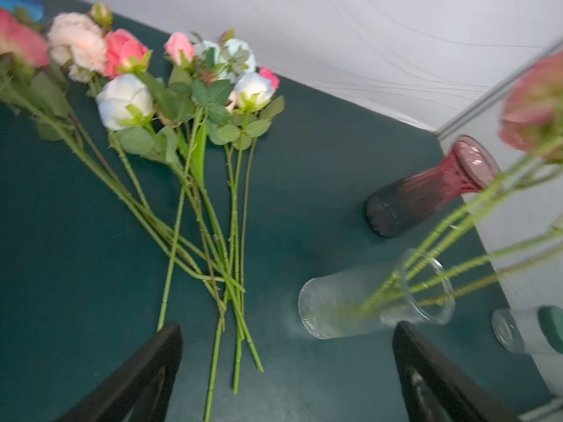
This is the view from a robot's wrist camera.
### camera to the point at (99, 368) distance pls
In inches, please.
Approximately 10.3 in.

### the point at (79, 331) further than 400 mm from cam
No.

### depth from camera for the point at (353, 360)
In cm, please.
Approximately 37.4 cm.

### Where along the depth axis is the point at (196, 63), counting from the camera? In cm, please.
Approximately 43.4 cm.

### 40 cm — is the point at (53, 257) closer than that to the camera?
Yes.

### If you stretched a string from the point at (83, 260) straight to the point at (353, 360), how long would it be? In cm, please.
Approximately 39.7 cm.

